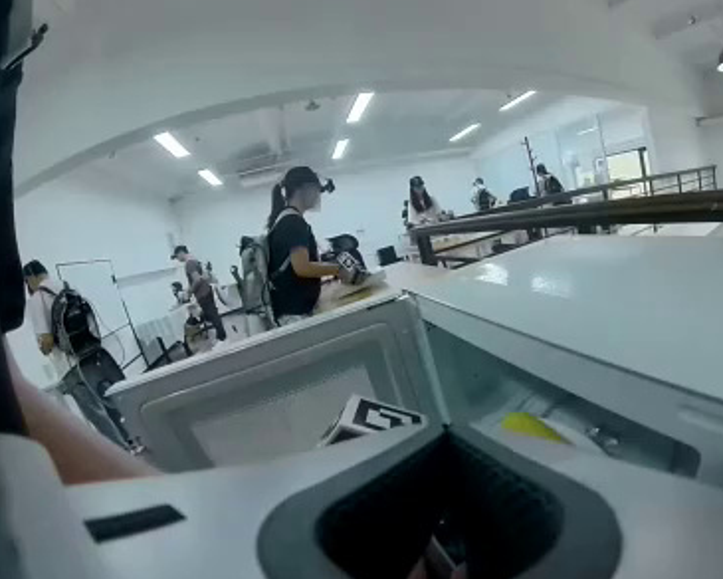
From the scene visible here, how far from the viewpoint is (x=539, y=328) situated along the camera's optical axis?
154 millimetres

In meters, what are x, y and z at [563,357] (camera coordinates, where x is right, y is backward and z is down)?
(0.104, -0.131, 0.038)

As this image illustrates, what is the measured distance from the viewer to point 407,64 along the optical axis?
221.6 cm

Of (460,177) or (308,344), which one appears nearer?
(308,344)

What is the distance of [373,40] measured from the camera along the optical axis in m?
2.134

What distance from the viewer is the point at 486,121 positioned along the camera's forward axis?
4.519 metres

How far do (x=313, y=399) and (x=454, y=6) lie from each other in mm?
3417

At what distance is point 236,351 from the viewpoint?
309mm

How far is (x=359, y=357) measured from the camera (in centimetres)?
33.5

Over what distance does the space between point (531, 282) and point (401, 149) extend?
17.244 ft

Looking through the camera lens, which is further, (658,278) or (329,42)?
(329,42)

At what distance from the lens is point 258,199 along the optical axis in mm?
5450

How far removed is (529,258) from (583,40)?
420.2cm

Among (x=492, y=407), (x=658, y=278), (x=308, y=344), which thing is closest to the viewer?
(x=658, y=278)

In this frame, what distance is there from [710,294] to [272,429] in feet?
1.364

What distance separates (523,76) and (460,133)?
247.7cm

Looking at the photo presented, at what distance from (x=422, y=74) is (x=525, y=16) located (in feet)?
5.005

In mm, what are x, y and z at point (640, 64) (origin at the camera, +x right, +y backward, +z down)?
(3589, -2304, -3206)

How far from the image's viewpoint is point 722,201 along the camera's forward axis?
33.8cm

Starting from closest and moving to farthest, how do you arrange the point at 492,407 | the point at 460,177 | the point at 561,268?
the point at 561,268 → the point at 492,407 → the point at 460,177

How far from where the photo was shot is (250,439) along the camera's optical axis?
13.08 inches

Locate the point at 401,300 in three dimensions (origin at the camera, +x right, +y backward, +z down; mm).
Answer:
(43, -329, 12)

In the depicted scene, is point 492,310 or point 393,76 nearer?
point 492,310
